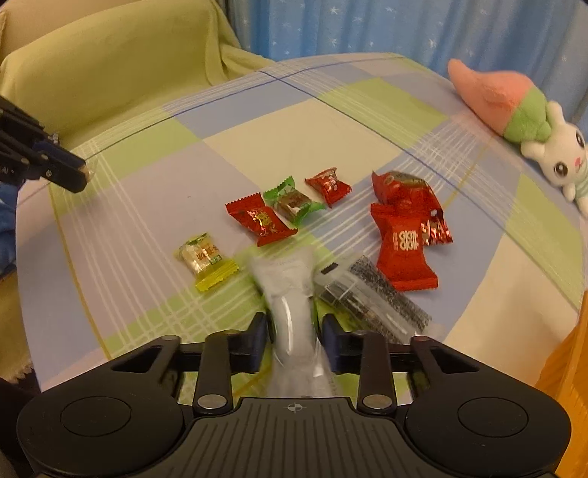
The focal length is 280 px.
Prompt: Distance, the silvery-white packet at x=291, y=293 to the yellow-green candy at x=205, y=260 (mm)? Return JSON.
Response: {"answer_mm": 71}

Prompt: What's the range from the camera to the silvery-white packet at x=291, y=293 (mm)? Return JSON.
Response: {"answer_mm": 147}

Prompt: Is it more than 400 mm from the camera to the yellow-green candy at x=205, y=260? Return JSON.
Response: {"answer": false}

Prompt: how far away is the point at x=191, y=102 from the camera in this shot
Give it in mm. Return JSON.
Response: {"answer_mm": 333}

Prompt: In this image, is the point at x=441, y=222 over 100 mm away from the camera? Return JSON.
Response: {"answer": true}

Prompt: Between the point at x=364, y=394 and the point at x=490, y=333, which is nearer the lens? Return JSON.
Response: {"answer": "point at x=364, y=394"}

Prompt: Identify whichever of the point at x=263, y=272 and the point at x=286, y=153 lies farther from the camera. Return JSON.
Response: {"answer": "point at x=286, y=153"}

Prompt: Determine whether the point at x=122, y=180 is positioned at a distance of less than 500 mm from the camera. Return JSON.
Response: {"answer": true}

